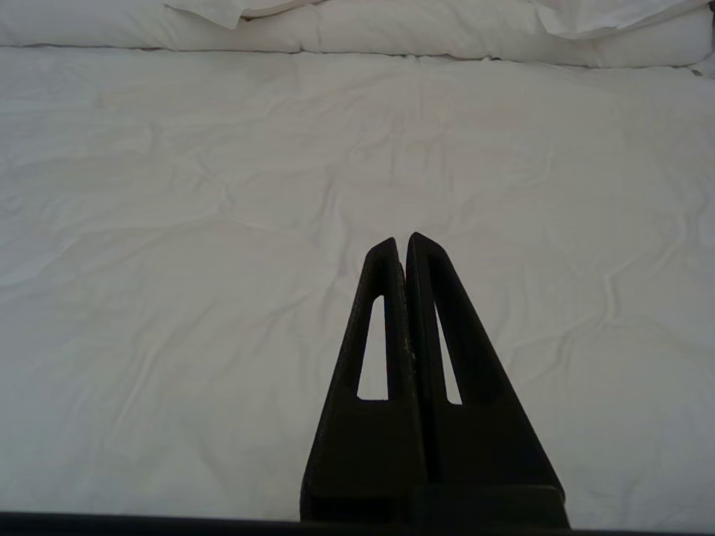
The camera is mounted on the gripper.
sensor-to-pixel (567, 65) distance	1068 millimetres.
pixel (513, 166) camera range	715 millimetres.
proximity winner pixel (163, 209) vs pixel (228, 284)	Pixel (228, 284).
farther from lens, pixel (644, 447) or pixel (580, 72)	Pixel (580, 72).
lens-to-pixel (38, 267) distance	497 millimetres.
